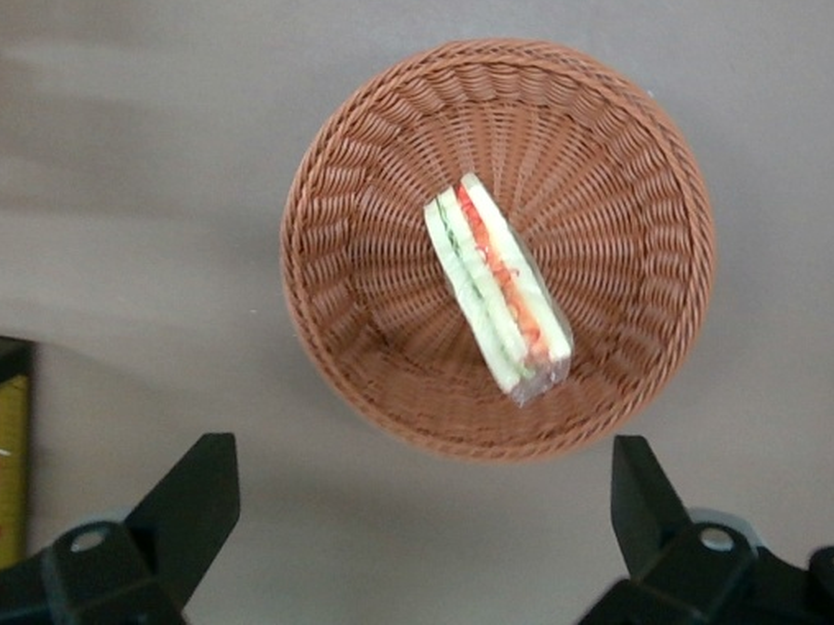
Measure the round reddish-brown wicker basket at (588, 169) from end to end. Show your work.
Physical span ~ 28.9 cm
Opposite edges: (283, 250), (711, 250)
Apparent span = 711 - 283 = 428 px
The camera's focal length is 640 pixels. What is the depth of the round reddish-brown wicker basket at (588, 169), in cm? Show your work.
Distance = focal length * physical span / apparent span = 640 * 28.9 / 428 = 43.2 cm
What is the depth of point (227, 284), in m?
0.492
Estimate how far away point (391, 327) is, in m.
0.483
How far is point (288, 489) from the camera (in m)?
0.521
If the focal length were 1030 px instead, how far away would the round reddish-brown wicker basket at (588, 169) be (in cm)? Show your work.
Distance = focal length * physical span / apparent span = 1030 * 28.9 / 428 = 69.5 cm
